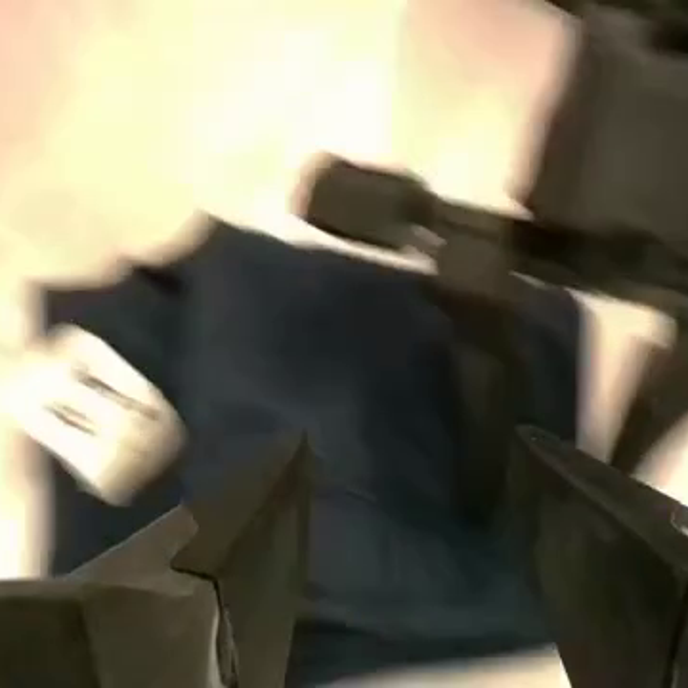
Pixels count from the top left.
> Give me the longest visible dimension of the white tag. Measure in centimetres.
The overall length of the white tag works out to 6.5 centimeters.
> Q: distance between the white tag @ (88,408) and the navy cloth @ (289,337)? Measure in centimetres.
Straight-line distance, the white tag @ (88,408) to the navy cloth @ (289,337): 8.1 centimeters.
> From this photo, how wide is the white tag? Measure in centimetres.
A grasp on the white tag requires a jaw opening of about 4.0 centimeters.
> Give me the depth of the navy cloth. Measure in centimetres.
The z-distance from the camera to the navy cloth is 25.5 centimeters.
